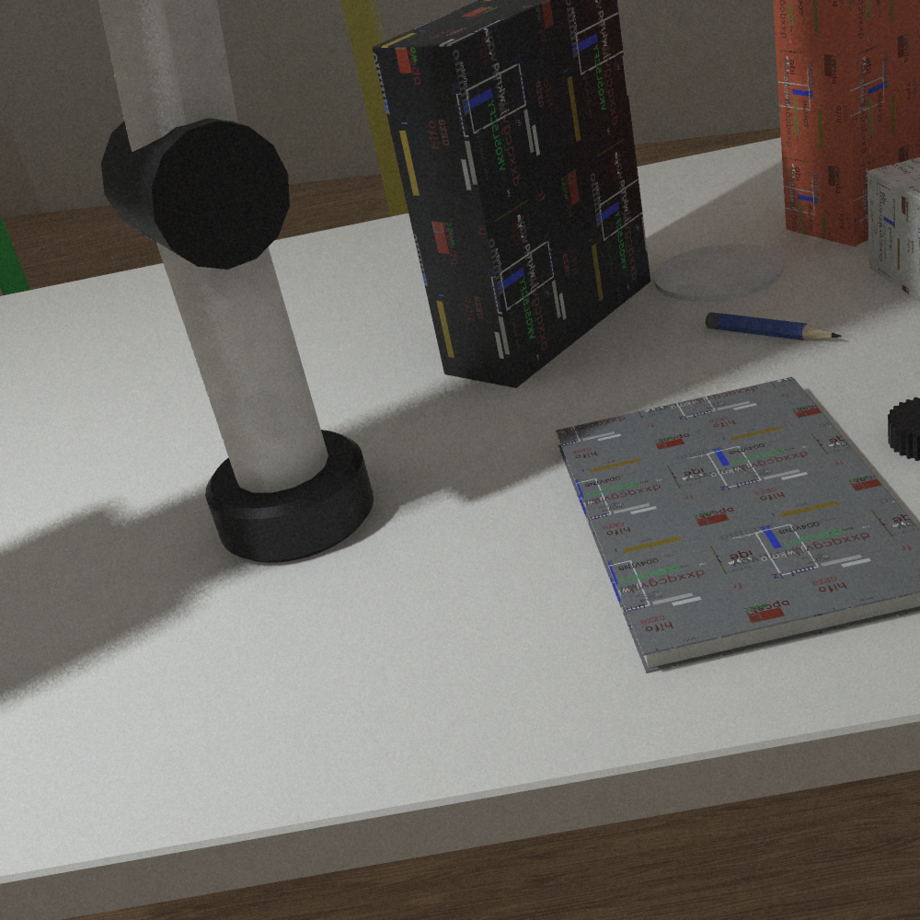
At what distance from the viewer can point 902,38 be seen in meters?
0.799

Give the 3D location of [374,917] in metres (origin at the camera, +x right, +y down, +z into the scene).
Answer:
(-0.092, 0.496, 1.305)

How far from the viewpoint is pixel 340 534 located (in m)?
0.640

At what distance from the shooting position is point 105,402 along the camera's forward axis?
0.863m

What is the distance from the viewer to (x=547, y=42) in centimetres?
71.7

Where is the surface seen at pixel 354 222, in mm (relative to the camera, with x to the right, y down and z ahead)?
(-291, -658, 3331)

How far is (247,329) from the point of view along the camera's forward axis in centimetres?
59.0

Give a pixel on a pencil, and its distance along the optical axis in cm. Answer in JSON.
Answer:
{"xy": [765, 327], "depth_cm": 75.0}

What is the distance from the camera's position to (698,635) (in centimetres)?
51.1

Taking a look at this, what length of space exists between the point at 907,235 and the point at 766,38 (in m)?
2.706

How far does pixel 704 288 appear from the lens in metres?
0.824

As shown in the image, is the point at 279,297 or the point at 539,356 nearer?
the point at 279,297

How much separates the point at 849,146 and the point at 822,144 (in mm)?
23

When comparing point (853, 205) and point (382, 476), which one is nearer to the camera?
point (382, 476)

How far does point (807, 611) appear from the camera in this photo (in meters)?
0.511

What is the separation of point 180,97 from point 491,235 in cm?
22.8

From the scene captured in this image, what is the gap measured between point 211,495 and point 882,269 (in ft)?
1.506

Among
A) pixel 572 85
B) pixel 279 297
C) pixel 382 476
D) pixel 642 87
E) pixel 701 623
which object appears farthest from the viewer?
pixel 642 87
